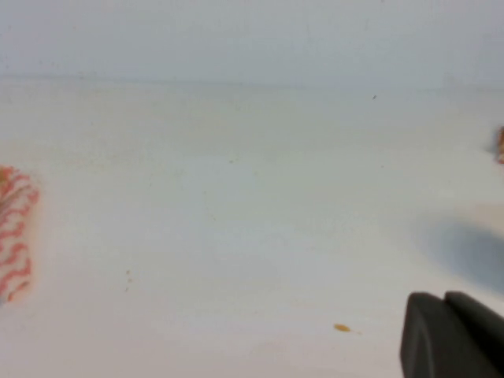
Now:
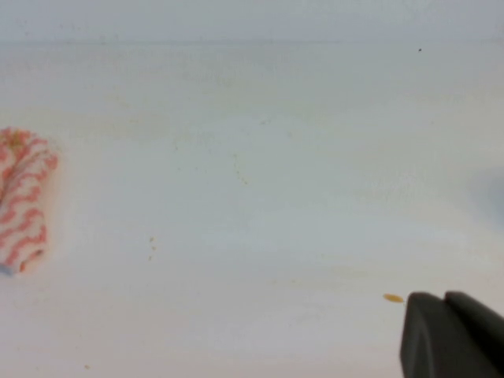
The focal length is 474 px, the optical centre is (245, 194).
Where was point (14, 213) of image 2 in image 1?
[2, 248]
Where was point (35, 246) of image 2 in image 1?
[21, 278]
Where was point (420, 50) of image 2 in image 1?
[373, 97]
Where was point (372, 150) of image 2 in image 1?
[328, 191]
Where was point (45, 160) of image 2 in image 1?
[28, 195]
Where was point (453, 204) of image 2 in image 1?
[396, 242]
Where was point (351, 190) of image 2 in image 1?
[308, 228]
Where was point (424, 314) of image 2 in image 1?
on the gripper
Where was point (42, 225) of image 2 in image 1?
[27, 258]
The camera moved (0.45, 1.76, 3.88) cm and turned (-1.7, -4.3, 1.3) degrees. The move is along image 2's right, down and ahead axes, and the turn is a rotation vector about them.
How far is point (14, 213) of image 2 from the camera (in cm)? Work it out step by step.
Match in image 1: (2, 248)
Lens distortion: small
With the camera's turn undone = (2, 248) rotated by (1.7, 4.3, -1.3) degrees = (47, 237)
Disparity in x = 47 - 14 = 33 px
Pixels from centre = 47 - 245 = -198 px
Depth = (focal length · move right - pixels from centre · move ahead) / disparity = (474 · 0.45 - (-198) · 3.88) / 33 = (213.3 - (-768.24)) / 33 = 981.54 / 33 = 29.7 cm
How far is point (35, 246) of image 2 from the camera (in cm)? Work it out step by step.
Match in image 1: (21, 278)
Lens distortion: small
With the camera's turn undone = (21, 278) rotated by (1.7, 4.3, -1.3) degrees = (66, 266)
Disparity in x = 66 - 35 = 31 px
Pixels from centre = 66 - 245 = -179 px
Depth = (focal length · move right - pixels from centre · move ahead) / disparity = (474 · 0.45 - (-179) · 3.88) / 31 = (213.3 - (-694.52)) / 31 = 907.82 / 31 = 29.3 cm
